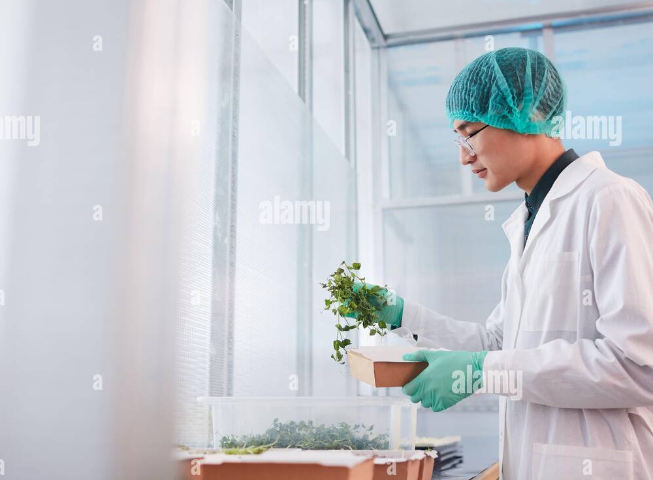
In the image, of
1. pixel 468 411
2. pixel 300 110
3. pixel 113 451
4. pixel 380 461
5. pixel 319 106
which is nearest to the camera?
pixel 113 451

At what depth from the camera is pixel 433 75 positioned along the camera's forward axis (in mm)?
3760

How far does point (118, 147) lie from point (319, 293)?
4.75ft

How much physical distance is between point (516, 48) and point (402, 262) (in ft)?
7.17

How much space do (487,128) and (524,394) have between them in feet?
1.92

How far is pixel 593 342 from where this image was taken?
1.17m

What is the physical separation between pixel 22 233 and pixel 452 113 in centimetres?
97

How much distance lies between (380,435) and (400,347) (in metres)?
0.20

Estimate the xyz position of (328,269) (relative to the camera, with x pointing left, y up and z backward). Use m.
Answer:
(-0.01, -0.11, -2.49)

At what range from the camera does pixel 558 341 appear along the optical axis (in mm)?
1154

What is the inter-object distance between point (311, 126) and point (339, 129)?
711mm

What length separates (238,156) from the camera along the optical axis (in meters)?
1.65

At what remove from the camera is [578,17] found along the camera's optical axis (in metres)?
3.62

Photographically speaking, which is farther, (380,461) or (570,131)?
(570,131)

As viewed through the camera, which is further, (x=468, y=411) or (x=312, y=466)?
(x=468, y=411)

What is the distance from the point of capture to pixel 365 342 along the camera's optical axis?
330cm

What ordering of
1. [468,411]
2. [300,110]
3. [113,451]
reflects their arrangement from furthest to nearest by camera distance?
[468,411] > [300,110] > [113,451]

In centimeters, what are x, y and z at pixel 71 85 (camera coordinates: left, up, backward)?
(39, 23, -99)

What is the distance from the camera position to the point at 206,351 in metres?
1.37

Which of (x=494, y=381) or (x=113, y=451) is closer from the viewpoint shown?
(x=113, y=451)

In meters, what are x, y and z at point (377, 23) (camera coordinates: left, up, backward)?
(-0.29, 1.22, -3.76)

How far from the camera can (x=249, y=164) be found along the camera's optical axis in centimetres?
173

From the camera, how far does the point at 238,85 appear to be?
1.67 metres
